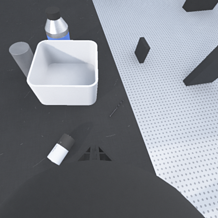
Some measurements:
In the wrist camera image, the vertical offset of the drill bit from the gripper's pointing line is four centimetres up.
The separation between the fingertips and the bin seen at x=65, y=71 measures twenty-five centimetres.
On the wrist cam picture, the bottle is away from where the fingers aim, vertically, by twenty-two centimetres up.
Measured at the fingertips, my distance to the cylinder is twenty-four centimetres.
